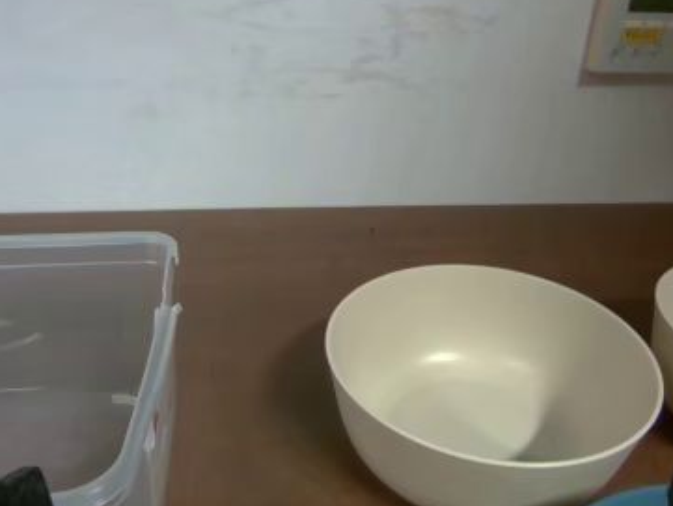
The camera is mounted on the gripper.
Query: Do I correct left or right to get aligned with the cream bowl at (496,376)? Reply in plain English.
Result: Measured against the claw, the cream bowl at (496,376) lies right.
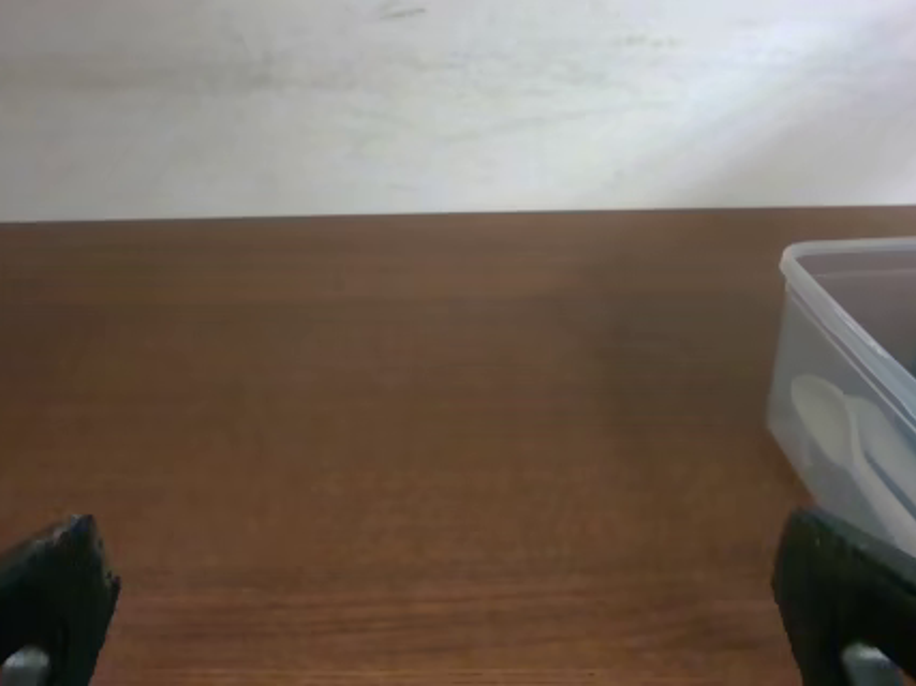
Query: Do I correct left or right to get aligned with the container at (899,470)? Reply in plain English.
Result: Measured against the claw, the container at (899,470) lies right.
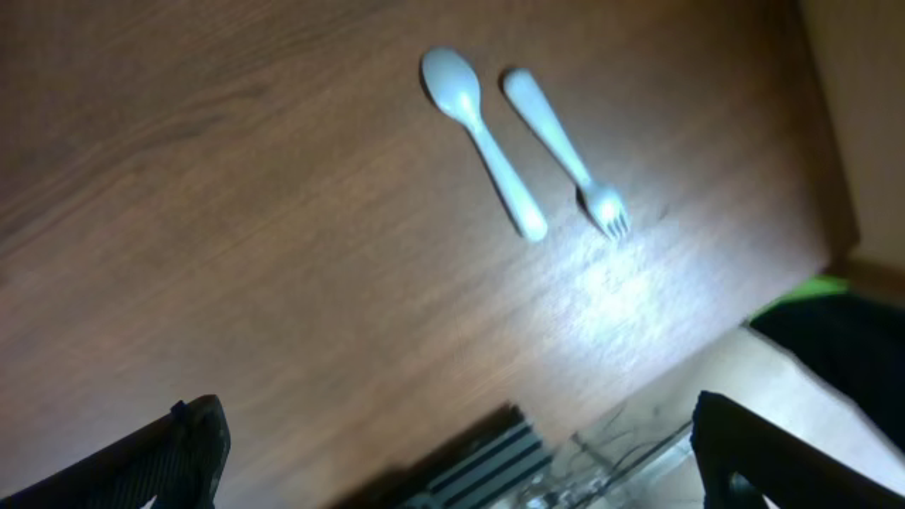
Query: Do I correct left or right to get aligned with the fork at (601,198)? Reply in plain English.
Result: Measured against the claw, the fork lies right.
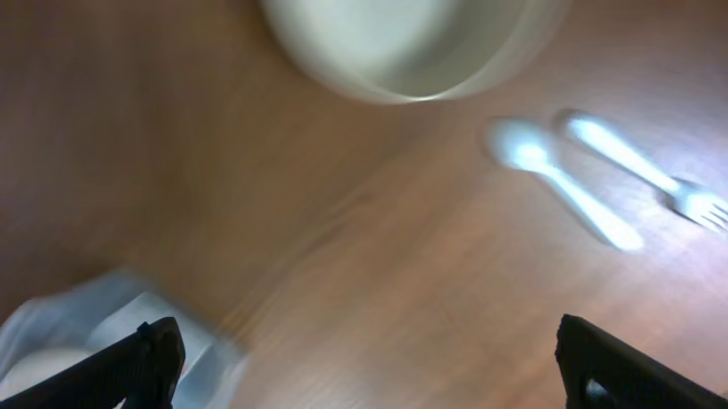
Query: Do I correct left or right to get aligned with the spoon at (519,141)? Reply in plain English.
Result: Measured against the claw, the spoon at (519,141) lies right.
